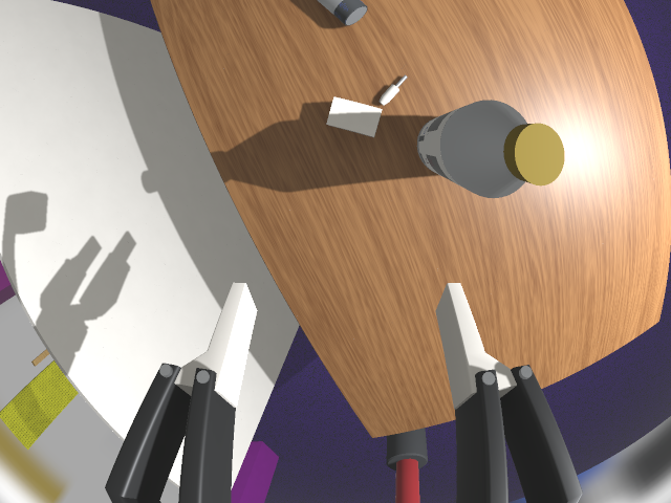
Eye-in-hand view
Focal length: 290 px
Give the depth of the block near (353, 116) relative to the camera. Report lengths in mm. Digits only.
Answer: 267
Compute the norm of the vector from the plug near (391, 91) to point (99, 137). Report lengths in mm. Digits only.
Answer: 630
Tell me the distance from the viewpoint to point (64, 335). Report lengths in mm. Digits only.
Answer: 304
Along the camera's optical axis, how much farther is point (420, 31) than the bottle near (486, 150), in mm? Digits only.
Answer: 111
